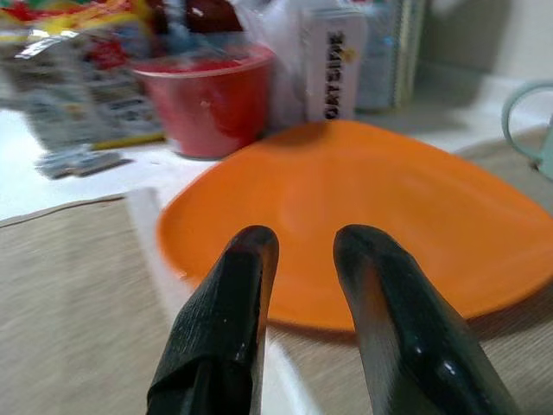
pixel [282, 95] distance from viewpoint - 343 millimetres
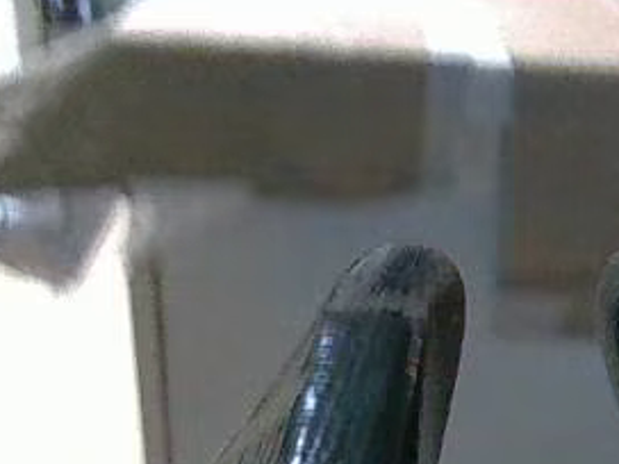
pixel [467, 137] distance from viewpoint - 532 millimetres
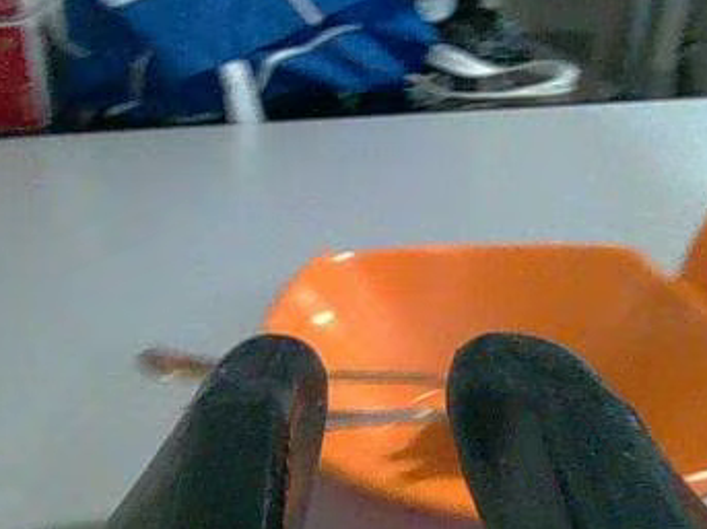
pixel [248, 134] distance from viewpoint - 799 millimetres
